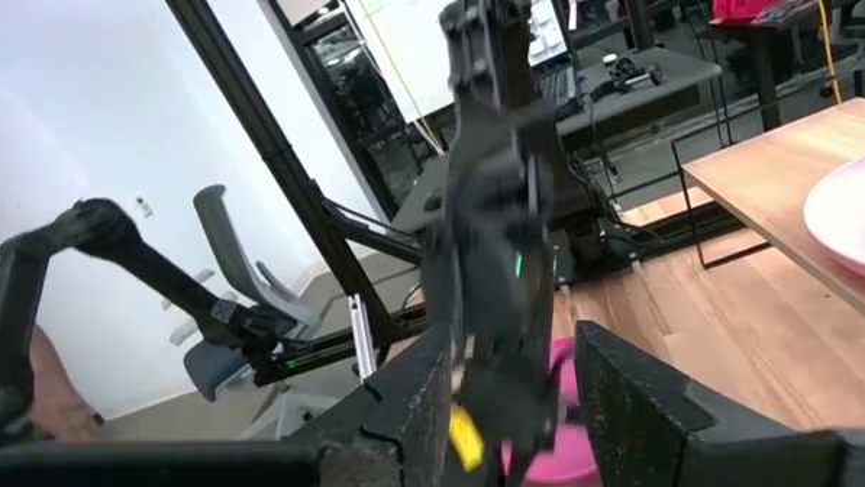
find the forward offset of the light pink plate at (864, 203) from the fingertips along the approach axis
Measure in metres.
Answer: 0.227 meters more.
How should I move, left or right, to get my gripper in line with the light pink plate at (864, 203)?
Answer: The light pink plate at (864, 203)? right.
